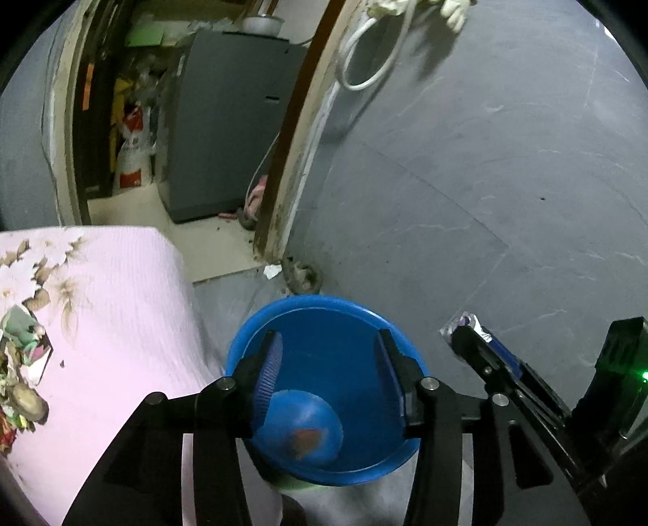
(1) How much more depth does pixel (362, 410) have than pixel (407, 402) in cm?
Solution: 36.1
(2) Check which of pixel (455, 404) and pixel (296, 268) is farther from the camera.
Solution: pixel (296, 268)
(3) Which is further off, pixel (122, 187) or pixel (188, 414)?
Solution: pixel (122, 187)
